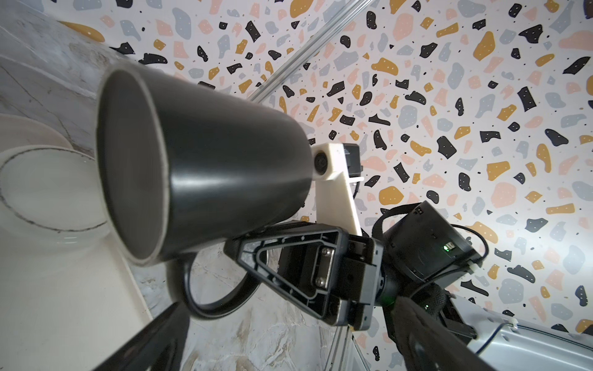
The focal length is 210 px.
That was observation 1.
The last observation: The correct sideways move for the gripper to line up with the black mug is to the left.
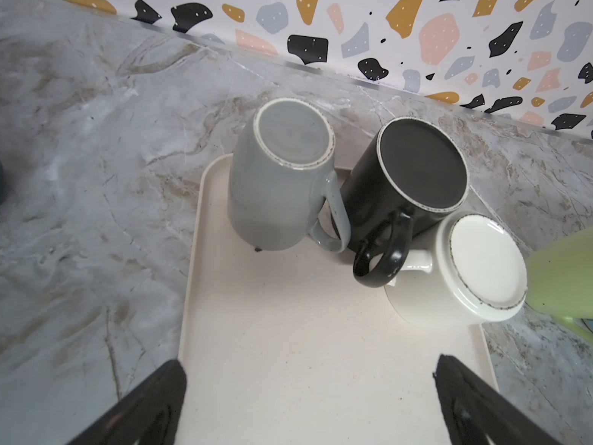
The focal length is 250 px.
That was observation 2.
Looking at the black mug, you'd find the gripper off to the left in this shot.
